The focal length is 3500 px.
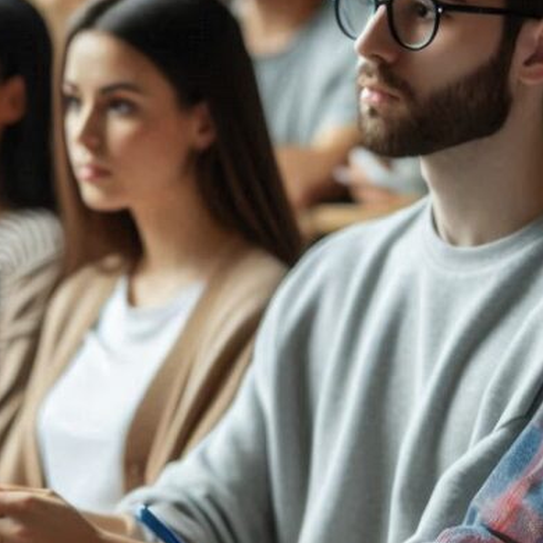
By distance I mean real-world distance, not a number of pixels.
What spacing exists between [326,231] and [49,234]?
105cm

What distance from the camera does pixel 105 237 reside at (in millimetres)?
4438

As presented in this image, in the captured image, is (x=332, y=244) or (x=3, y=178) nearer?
(x=332, y=244)

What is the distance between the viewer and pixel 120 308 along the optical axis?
4.35 m

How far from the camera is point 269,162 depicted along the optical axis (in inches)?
168

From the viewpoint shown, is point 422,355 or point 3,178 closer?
point 422,355

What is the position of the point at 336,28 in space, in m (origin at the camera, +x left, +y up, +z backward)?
(-0.13, 0.50, -7.19)

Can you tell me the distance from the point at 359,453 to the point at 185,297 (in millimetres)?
812

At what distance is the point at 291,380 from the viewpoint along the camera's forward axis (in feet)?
11.9

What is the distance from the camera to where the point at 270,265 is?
13.6 ft

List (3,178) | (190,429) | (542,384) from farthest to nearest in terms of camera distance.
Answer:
(3,178)
(190,429)
(542,384)

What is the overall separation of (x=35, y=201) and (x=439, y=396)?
1.92 m

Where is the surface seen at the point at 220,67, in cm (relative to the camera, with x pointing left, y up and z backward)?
(6, 25, -427)

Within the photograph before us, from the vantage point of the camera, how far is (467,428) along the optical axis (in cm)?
328

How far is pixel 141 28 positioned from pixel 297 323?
749 mm

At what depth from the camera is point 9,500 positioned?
3.13 m

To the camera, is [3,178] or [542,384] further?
[3,178]

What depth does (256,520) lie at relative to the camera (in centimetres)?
365

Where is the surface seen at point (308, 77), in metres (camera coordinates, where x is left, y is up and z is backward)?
(-0.08, 0.40, -7.16)

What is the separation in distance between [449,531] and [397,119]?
0.64 m

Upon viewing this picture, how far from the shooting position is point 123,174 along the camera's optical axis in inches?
167

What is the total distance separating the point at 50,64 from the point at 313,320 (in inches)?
66.1

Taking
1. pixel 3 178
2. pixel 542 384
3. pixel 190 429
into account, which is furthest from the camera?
pixel 3 178
